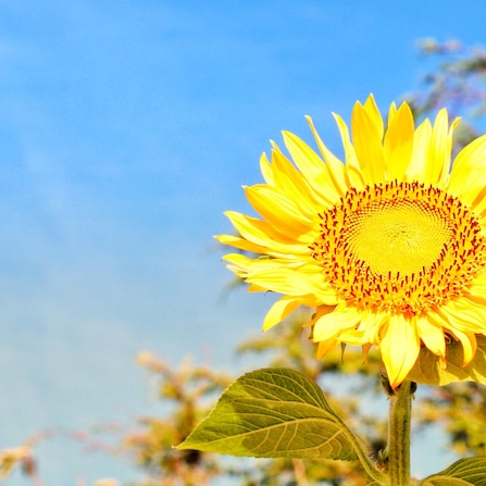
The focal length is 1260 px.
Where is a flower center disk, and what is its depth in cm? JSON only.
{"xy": [398, 248], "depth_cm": 68.1}
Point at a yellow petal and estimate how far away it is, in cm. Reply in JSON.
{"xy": [369, 140], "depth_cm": 69.5}
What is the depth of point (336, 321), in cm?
64.3
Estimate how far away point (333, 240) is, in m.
0.683
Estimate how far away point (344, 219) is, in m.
0.691
